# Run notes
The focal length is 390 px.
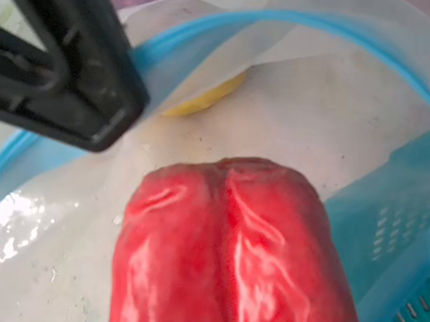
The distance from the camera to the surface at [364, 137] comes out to 30.0cm.
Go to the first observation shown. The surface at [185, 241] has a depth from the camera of 7.6cm.
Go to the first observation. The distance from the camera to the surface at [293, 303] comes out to 7.0cm.
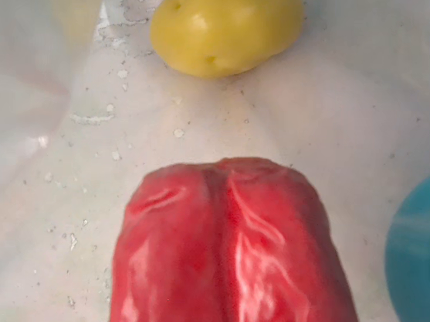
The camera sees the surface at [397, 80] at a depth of 24.6cm.
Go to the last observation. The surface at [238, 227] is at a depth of 8.0cm.
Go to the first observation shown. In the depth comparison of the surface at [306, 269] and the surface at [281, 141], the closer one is the surface at [306, 269].
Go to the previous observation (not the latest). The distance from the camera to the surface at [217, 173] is 8.5cm.
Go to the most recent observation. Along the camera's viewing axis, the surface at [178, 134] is 27.4cm out.
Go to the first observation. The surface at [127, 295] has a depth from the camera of 7.4cm.
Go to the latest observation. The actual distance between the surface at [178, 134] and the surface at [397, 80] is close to 14.5cm.
